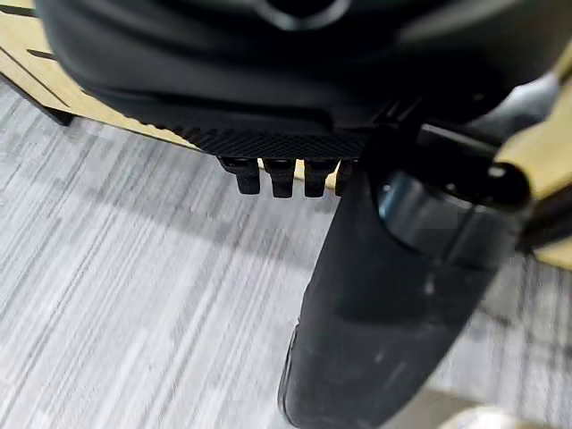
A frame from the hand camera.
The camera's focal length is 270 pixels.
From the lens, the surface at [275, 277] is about 63.8 cm away.
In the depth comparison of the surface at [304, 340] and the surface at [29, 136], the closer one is the surface at [304, 340].
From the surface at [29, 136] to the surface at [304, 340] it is 128.1 cm.
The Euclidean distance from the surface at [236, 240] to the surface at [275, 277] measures 14.0 cm.
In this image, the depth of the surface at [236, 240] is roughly 68.2 cm.
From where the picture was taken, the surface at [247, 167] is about 14.3 cm away.
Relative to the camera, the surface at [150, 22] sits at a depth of 4.1 cm.
